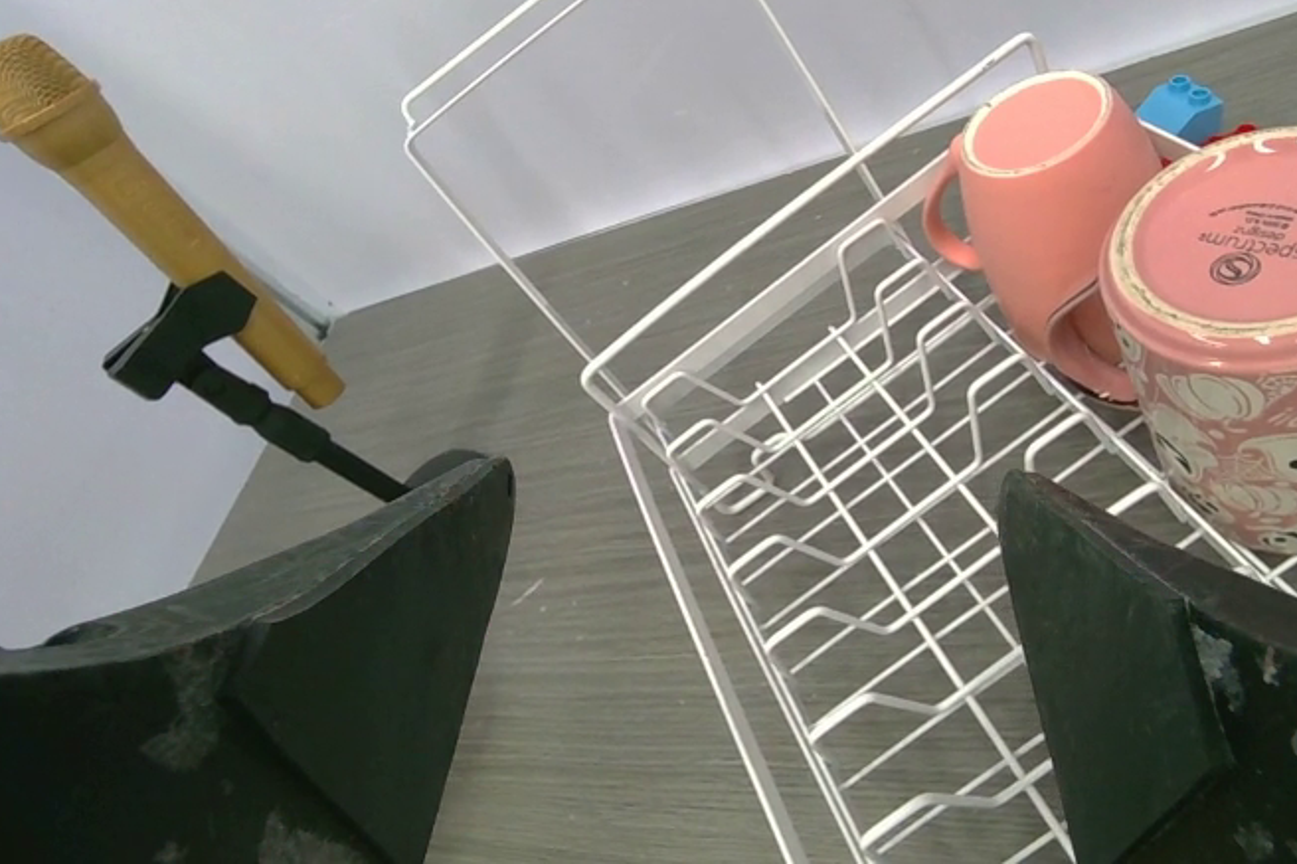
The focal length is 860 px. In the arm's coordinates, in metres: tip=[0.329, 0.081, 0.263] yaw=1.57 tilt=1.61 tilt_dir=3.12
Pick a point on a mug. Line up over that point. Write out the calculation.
Mug: at (1282, 252)
Where the gripper would land: (1090, 835)
Gap right in the picture ≈ 0.112 m
Gap up in the picture ≈ 0.092 m
Picture right, in the arm's axes = (cos(yaw), sin(yaw)) = (cos(1.57), sin(1.57)) = (0.001, 1.000)
Picture up, in the arm's axes = (-sin(yaw), cos(yaw)) = (-1.000, 0.001)
Move = gap right · picture right + gap up · picture up = 0.112 · (0.001, 1.000) + 0.092 · (-1.000, 0.001) = (-0.092, 0.112) m
Goal = tip + move = (0.329, 0.081) + (-0.092, 0.112) = (0.237, 0.193) m
Length of the move = √((-0.092)² + 0.112²) = 0.145 m
Lined up before the move (within 0.02 m)? 0.145 ≥ 0.02, so no
